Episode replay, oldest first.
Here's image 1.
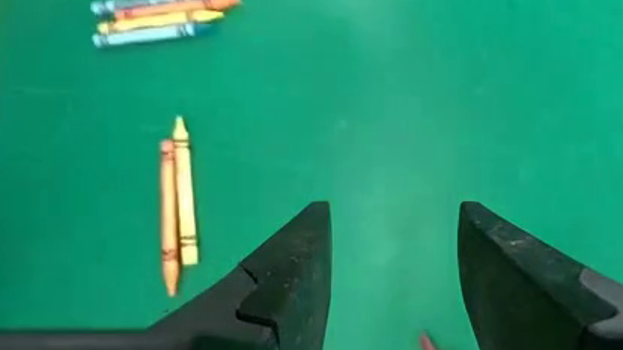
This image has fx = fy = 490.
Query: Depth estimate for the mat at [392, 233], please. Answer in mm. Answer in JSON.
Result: {"value_mm": 263}
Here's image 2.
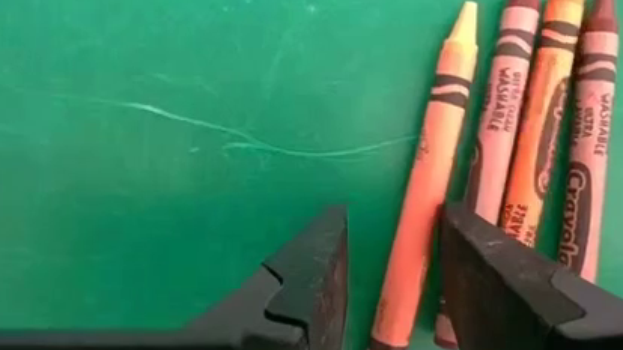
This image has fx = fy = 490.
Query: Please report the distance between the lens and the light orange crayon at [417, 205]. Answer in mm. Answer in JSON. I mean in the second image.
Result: {"value_mm": 109}
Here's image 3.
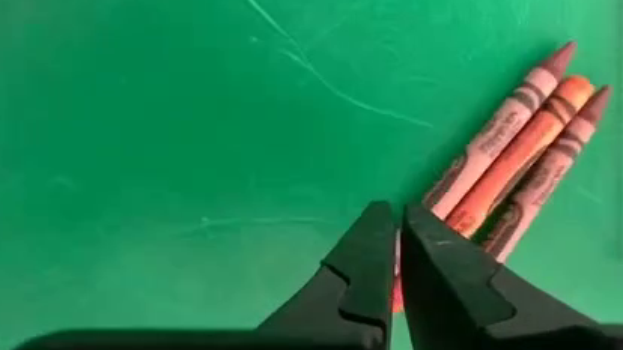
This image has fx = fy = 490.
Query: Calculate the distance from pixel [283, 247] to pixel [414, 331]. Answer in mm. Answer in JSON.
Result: {"value_mm": 51}
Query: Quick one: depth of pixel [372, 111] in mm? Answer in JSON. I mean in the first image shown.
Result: {"value_mm": 281}
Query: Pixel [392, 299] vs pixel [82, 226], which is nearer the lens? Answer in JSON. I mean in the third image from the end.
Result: {"value": "pixel [392, 299]"}
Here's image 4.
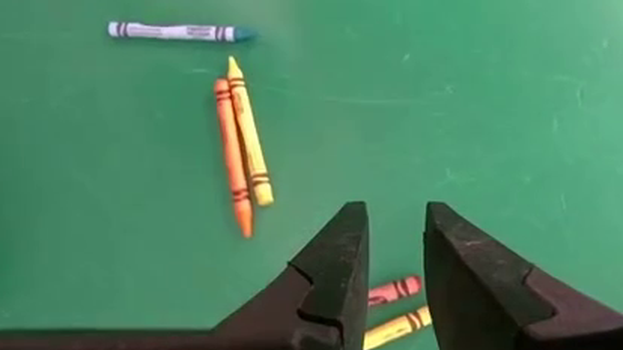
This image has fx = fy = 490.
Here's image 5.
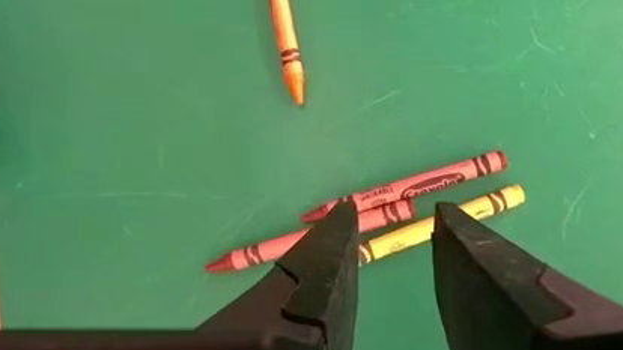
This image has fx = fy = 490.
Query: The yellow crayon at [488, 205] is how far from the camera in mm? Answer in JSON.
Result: {"value_mm": 202}
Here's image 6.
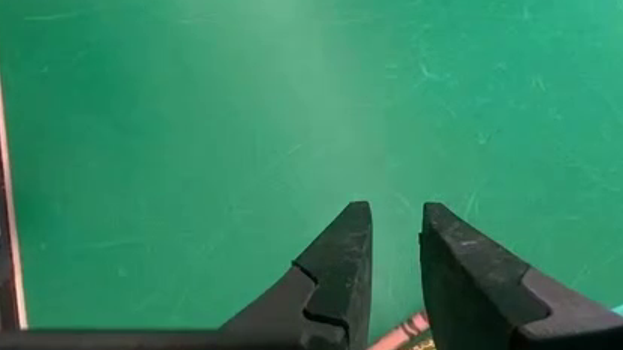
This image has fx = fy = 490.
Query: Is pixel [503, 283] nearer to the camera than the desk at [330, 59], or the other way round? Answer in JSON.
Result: {"value": "pixel [503, 283]"}
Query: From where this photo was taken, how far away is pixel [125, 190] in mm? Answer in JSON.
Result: {"value_mm": 301}
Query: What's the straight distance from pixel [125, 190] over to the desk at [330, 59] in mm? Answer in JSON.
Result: {"value_mm": 143}
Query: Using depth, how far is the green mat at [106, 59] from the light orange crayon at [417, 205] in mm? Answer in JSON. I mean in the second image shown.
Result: {"value_mm": 77}
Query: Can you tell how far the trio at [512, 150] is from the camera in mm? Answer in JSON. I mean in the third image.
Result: {"value_mm": 136}
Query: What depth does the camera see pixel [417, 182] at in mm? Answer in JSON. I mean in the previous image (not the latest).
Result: {"value_mm": 208}
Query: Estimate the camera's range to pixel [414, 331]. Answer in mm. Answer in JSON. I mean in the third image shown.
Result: {"value_mm": 92}
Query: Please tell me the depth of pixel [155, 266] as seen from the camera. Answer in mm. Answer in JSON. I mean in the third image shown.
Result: {"value_mm": 130}
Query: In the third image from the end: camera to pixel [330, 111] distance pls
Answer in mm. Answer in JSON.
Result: {"value_mm": 283}
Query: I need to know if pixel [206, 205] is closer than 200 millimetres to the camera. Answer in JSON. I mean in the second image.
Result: {"value": true}
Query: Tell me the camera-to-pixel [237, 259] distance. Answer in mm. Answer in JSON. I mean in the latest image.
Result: {"value_mm": 271}
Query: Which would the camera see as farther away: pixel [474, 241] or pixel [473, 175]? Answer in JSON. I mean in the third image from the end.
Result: {"value": "pixel [473, 175]"}
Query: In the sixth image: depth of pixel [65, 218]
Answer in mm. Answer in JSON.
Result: {"value_mm": 305}
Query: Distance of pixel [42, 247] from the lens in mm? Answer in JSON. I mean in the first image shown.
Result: {"value_mm": 334}
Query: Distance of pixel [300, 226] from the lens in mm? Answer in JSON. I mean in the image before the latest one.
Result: {"value_mm": 216}
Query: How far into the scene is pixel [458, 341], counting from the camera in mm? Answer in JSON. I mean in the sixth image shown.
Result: {"value_mm": 81}
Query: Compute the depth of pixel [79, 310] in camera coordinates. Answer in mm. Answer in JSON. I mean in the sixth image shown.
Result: {"value_mm": 286}
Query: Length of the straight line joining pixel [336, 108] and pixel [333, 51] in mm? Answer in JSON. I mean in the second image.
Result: {"value_mm": 13}
